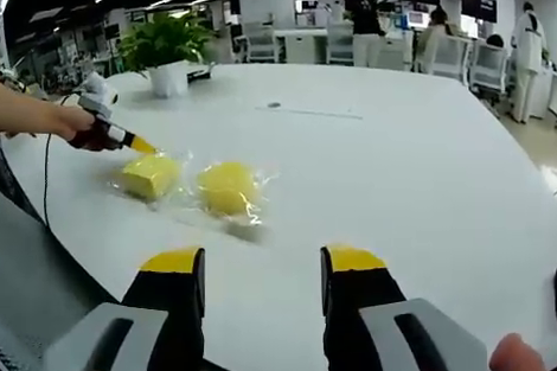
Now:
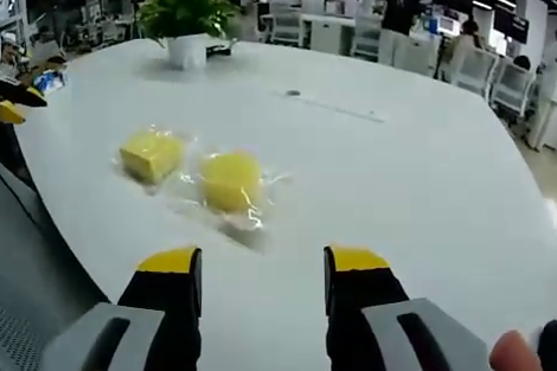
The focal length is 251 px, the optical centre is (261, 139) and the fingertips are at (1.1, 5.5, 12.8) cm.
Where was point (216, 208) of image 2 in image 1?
[217, 211]
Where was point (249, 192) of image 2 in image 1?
[246, 194]
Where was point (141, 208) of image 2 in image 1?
[145, 222]
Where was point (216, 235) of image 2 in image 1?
[218, 235]
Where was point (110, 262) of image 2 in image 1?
[118, 273]
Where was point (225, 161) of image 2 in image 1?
[220, 171]
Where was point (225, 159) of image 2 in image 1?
[220, 169]
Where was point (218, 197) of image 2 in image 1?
[218, 202]
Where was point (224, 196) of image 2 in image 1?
[223, 200]
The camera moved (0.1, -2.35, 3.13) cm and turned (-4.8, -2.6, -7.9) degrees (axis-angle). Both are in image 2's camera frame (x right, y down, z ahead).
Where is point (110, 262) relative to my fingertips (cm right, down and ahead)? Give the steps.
Match in image 1: (118, 273)
Lens distortion: too large to triangulate
Depth by eye ~ 22.8 cm
Right of the camera ~ -17.6 cm
Down from the camera ~ 14.4 cm
Offset = (right, down, depth) - fingertips = (-17.6, 14.4, 22.8) - (1.1, 5.5, 12.8) = (-18.7, 8.9, 10.0) cm
Between the fingers? no
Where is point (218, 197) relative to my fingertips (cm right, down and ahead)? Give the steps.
Match in image 1: (218, 202)
Lens distortion: small
Corrected for the turn = (218, 202) rotated by (4.8, 2.6, 7.9) degrees = (224, 174)
Shift in y = 174 - 197 = -23 px
Pixels from centre = 174 - 139 = 35 px
Depth = (focal length * move down - pixels from centre * move ahead) / shift = (251 * (-2.35) - 35 * 3.13) / (-23) = (-589.85 - 109.55) / (-23) = -699.4 / (-23) = 30.4 cm
Right of the camera ~ -5.3 cm
Down from the camera ~ 7.2 cm
Offset = (right, down, depth) - fingertips = (-5.3, 7.2, 30.4) - (1.1, 5.5, 12.8) = (-6.4, 1.7, 17.6) cm
Between the fingers? no
